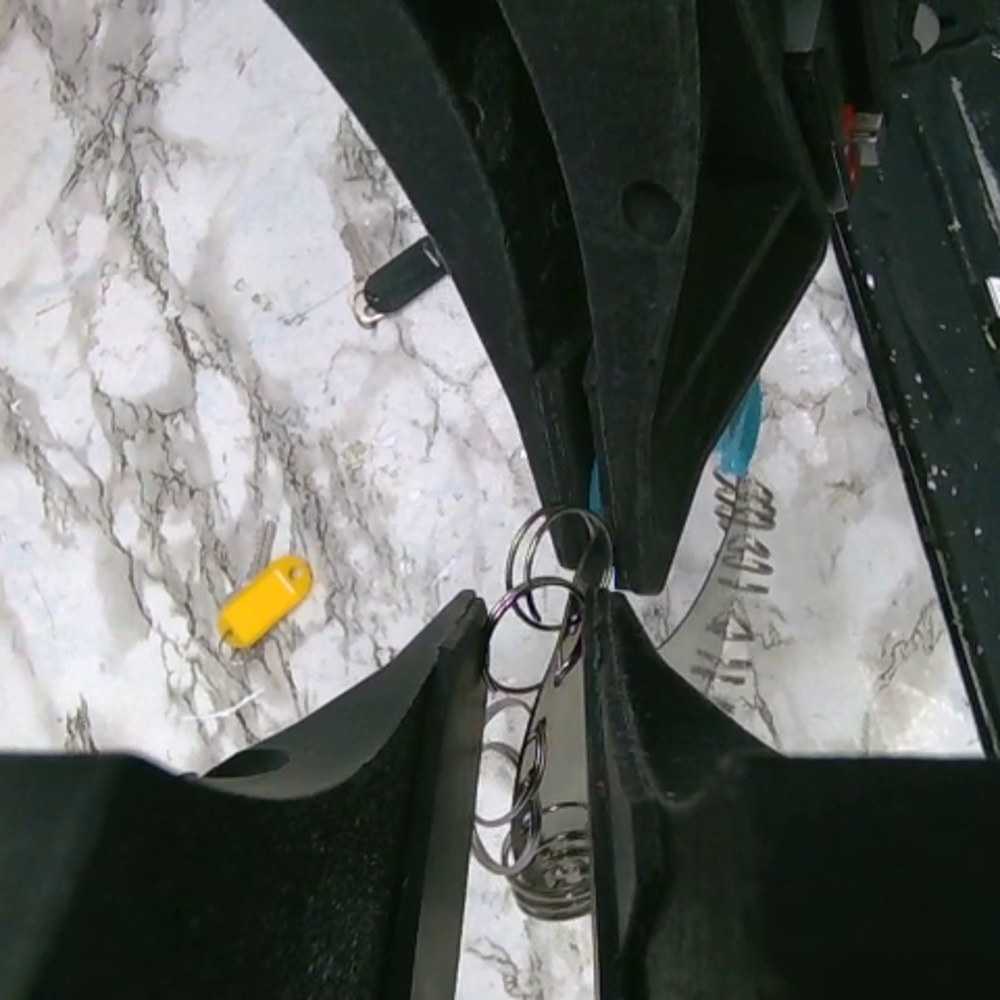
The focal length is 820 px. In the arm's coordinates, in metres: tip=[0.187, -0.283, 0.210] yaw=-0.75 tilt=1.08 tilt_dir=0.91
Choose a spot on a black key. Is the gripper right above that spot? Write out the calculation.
Black key: pixel (403, 273)
Going straight down, the gripper lands at: (634, 649)
Offset right in the picture ≈ -0.102 m
Offset up in the picture ≈ 0.173 m
Picture right, in the arm's axes = (cos(yaw), sin(yaw)) = (cos(-0.75), sin(-0.75)) = (0.732, -0.682)
Picture up, in the arm's axes = (-sin(yaw), cos(yaw)) = (0.682, 0.732)
Move = offset right * picture right + offset up * picture up = -0.102 * (0.732, -0.682) + 0.173 * (0.682, 0.732) = (0.043, 0.196) m
Target = tip + move = (0.187, -0.283) + (0.043, 0.196) = (0.230, -0.087) m
Length of the move = sqrt(0.043^2 + 0.196^2) = 0.201 m
Lined up (within 0.02 m)? 0.201 >= 0.02, so no
